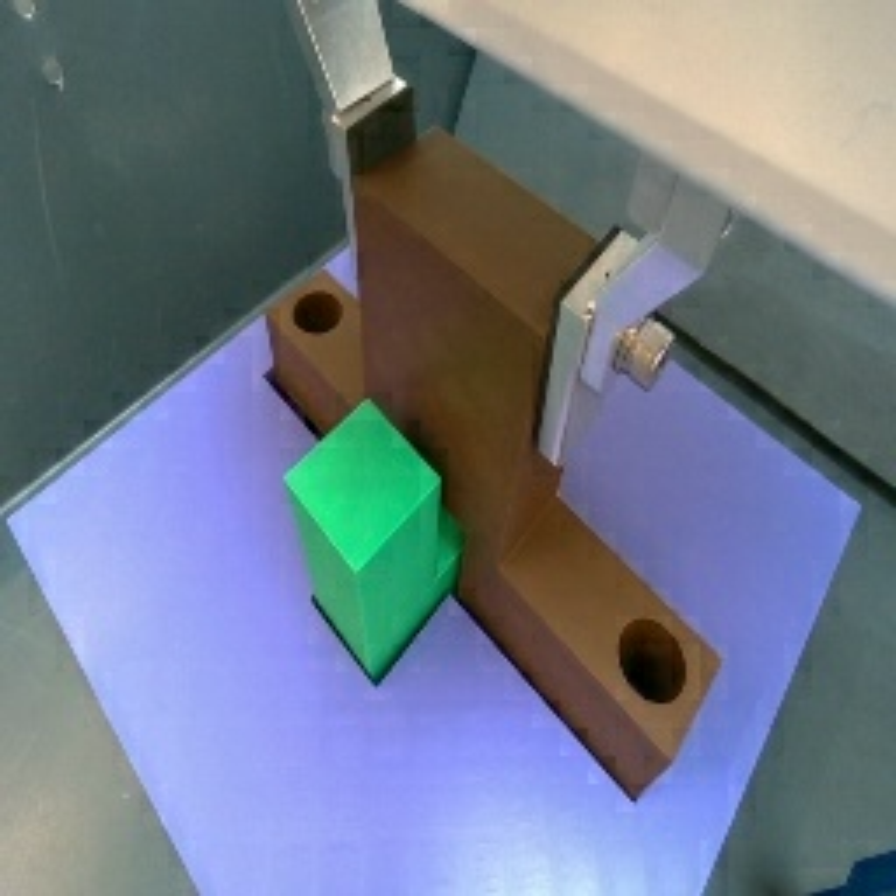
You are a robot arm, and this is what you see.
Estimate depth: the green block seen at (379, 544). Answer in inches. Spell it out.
Five inches
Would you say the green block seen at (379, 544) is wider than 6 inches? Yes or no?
No
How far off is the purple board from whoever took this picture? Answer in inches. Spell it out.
Eight inches
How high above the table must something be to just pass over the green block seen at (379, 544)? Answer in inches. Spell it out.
Four inches
